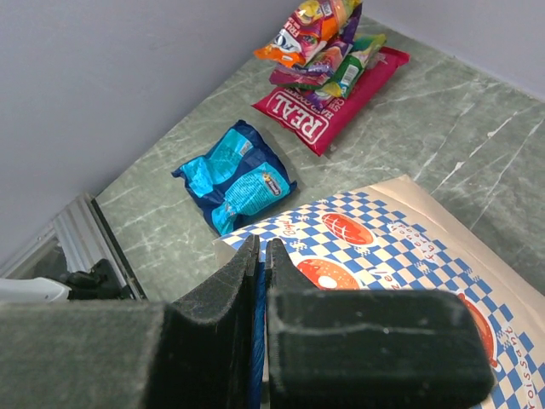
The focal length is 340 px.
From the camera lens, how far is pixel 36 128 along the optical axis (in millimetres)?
612

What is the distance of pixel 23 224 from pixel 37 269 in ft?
0.341

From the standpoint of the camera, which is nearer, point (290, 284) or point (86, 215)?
point (290, 284)

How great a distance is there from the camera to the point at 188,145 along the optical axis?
2.365 feet

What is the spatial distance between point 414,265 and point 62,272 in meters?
0.731

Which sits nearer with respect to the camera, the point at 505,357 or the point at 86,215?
the point at 505,357

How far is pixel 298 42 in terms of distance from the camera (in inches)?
21.57

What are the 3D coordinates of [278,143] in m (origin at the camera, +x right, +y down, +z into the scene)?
(0.000, -0.113, 0.648)

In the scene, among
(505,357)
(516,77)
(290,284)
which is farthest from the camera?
(516,77)

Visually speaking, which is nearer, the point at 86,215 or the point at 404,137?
the point at 404,137

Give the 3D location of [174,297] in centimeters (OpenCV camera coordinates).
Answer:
(-18.3, 16.8, 58.7)

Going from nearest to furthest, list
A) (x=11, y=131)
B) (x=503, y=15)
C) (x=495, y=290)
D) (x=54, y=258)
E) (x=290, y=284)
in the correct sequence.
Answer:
1. (x=290, y=284)
2. (x=495, y=290)
3. (x=503, y=15)
4. (x=11, y=131)
5. (x=54, y=258)

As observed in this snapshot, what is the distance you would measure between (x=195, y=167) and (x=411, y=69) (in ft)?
1.450

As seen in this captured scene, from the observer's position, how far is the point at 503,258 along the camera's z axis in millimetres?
454

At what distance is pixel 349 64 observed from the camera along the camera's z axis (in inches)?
21.60

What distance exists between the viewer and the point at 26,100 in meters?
0.576

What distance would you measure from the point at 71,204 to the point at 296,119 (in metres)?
0.551

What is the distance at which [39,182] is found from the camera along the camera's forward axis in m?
0.683

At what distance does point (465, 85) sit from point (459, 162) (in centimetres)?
15.1

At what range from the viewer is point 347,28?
544 millimetres

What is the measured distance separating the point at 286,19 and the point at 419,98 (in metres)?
0.403

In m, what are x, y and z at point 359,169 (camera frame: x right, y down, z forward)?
(0.138, -0.056, 0.573)

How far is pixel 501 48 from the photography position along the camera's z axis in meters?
0.523
